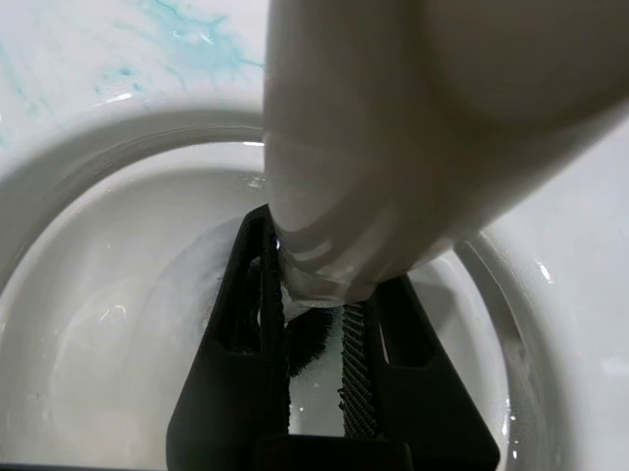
Q1. distance the surface at <625, 283> and the surface at <536, 274>
Give it in centimetres. Roughly is fine. Answer in JSON.
A1. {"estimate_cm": 3}

Q2. distance the surface at <236, 87> and the surface at <617, 307>
Give it in centimetres. Roughly is fine. Answer in JSON.
A2. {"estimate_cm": 15}

Q3. distance the surface at <110, 409> and the surface at <476, 292>
Give it in centimetres. Roughly is fine. Answer in JSON.
A3. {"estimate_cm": 25}

Q4. What's the depth to the surface at <625, 283>, in centimetres? Roughly is fine. Answer in JSON.
A4. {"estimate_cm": 17}

Q5. distance camera the surface at <236, 87>
Give it in centimetres. Roughly is fine. Answer in JSON.
A5. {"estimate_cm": 16}

Q6. What is the depth value of the surface at <552, 363>, in centimetres? Roughly is fine. Answer in JSON.
A6. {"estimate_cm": 18}

Q7. The surface at <617, 307> is how far from the camera, in centimetres? Roughly is fine. Answer in JSON.
A7. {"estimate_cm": 17}

Q8. So how far away from us is the surface at <476, 292> in this picture, in centimetres? Roughly is fine. Answer in JSON.
A8. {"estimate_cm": 23}

